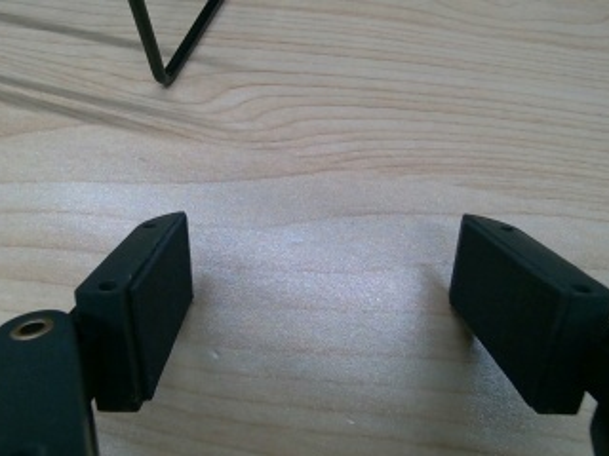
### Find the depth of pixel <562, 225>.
Approximately 12 centimeters.

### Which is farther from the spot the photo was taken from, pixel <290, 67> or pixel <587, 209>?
Pixel <290, 67>.

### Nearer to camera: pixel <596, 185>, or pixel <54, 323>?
Pixel <54, 323>.

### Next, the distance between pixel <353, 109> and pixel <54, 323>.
Approximately 11 centimeters.

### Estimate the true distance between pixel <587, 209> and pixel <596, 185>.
Approximately 1 centimeter.

